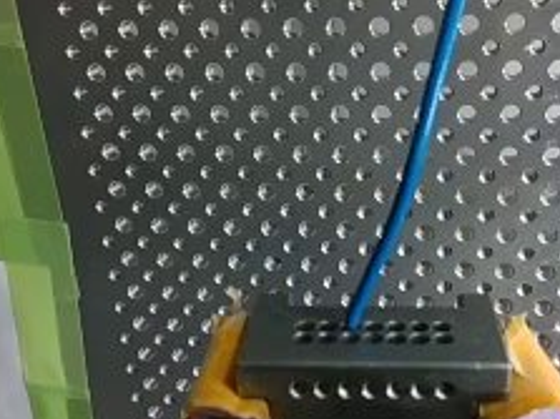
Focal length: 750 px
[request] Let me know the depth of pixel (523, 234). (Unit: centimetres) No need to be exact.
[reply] 36 centimetres, roughly.
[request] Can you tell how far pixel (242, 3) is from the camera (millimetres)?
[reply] I'd estimate 355 millimetres.
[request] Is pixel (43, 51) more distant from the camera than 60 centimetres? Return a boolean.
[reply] False
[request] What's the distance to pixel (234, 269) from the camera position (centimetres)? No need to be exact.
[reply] It's roughly 41 centimetres from the lens.
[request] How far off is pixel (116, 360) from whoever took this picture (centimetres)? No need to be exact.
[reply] Approximately 45 centimetres.
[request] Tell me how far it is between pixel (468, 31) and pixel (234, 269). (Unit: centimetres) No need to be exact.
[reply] Looks like 17 centimetres.
